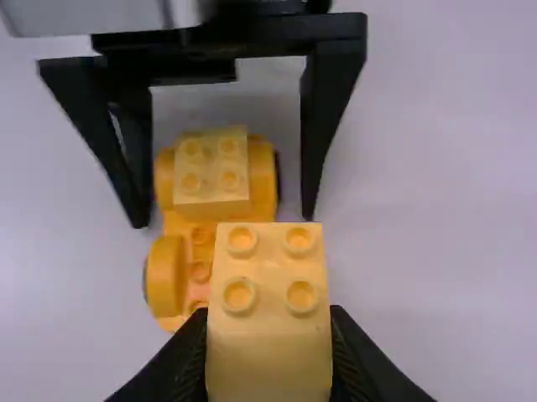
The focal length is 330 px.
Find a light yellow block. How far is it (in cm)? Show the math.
Position in the image: (269, 335)
Endpoints: (209, 312), (329, 312)
Span in pixels = 329 − 209 = 120 px
True span ≈ 3.1 cm
Distance from the camera = focal length × true span ÷ span in pixels = 330 × 3.1 ÷ 120 = 8.5 cm
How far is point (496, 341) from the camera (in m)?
0.146
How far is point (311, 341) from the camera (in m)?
0.081
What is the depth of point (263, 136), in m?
0.198
